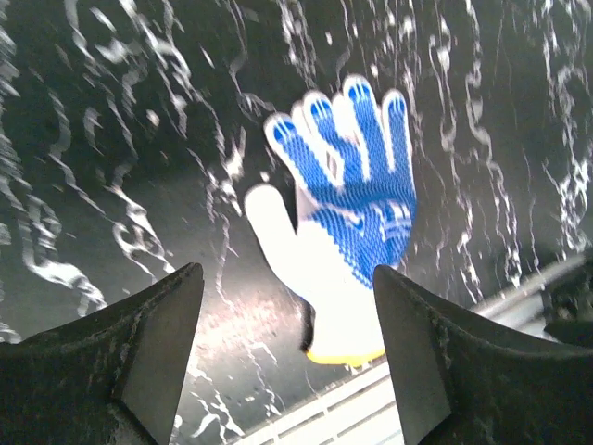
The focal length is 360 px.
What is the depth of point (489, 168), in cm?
37.4
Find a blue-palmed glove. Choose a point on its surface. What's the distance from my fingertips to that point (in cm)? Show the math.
Where the fingertips would meet: pixel (287, 271), depth ≈ 14.9 cm
Blue-palmed glove: pixel (347, 233), depth ≈ 25.2 cm
Ahead = object depth − fingertip depth = 25.2 − 14.9 = 10.3 cm
Right of the fingertips ≈ 4.1 cm
Down from the fingertips ≈ -1.4 cm
Straight-line distance = √(ahead² + right² + down²) = √(10.3² + 4.1² + (-1.4)²) = 11.2 cm
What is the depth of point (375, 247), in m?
0.264
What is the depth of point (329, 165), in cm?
29.5
